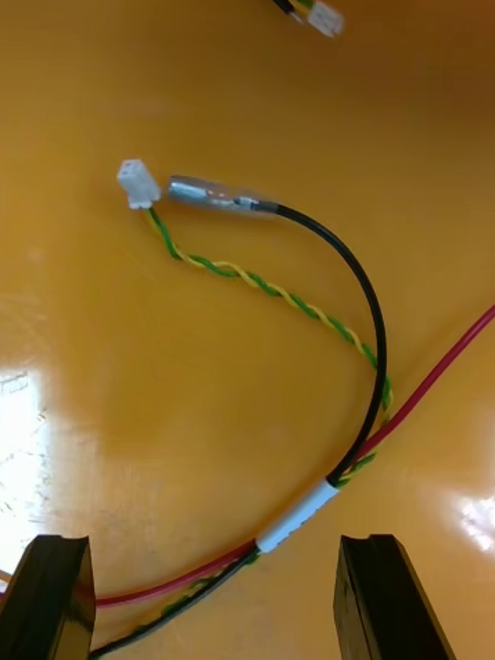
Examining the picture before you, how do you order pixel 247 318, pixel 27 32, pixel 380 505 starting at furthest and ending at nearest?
pixel 380 505, pixel 247 318, pixel 27 32

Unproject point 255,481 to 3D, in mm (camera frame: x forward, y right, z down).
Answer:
(133, 2, 36)

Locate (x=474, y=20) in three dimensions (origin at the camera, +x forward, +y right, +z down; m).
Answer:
(0.103, 0.044, -0.060)

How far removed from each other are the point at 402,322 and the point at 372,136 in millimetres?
41

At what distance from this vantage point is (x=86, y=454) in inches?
4.94

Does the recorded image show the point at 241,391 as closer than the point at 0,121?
No

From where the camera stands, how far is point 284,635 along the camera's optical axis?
150 millimetres

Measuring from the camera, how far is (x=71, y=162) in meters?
0.10

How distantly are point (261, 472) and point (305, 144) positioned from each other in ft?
0.25

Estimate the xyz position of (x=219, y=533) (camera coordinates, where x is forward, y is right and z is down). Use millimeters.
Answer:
(137, -7, 49)

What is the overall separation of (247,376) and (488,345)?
0.181ft

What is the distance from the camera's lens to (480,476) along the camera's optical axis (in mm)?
139

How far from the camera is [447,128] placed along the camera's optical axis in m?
0.11

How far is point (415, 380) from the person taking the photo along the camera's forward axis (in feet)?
0.42

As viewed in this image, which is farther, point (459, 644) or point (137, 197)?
point (459, 644)

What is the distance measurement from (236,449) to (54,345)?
4.8 cm

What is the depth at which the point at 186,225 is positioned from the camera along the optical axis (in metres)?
0.11

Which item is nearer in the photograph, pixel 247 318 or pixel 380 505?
pixel 247 318

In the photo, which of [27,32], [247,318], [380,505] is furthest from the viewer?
[380,505]

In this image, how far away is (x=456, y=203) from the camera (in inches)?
4.55

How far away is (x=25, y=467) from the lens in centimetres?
12.5

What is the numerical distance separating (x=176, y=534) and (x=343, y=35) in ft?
0.38

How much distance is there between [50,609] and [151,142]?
8.3cm
